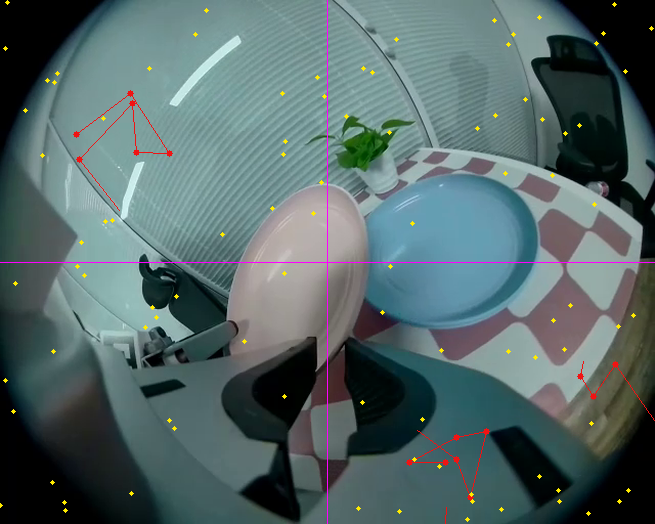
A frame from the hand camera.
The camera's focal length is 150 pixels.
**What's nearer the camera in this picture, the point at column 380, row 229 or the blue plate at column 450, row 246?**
Closer: the blue plate at column 450, row 246

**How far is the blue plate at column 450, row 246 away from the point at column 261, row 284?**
I get 11.0 inches.

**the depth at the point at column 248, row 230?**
Depth: 21.1 inches.

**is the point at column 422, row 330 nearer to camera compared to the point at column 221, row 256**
Yes.

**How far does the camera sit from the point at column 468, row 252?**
Maybe 6.3 inches.

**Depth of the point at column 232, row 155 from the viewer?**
Its depth is about 14.9 inches.

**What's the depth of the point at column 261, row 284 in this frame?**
Its depth is about 8.7 inches.

